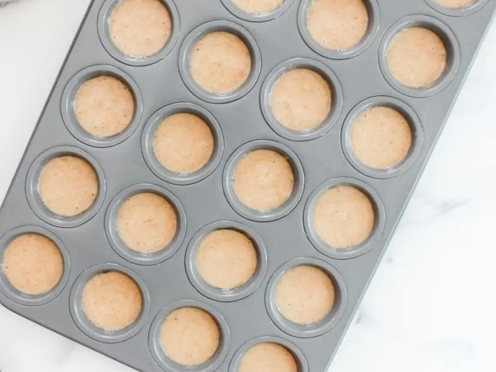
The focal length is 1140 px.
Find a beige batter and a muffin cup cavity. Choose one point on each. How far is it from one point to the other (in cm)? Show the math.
Beige batter: pixel (343, 216), depth ≈ 81.6 cm
Muffin cup cavity: pixel (233, 291), depth ≈ 82.3 cm
Difference in the image plane ≈ 9.6 cm
Depth difference = 82.3 - 81.6 = 0.7 cm
Straight-line distance = √(difference in the image plane² + depth difference²) = √(9.6² + 0.7²) = 9.6 cm
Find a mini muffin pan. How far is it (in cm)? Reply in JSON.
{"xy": [241, 120], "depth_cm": 80.7}
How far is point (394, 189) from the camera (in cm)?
80.2
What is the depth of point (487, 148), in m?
0.86
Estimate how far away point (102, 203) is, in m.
0.81
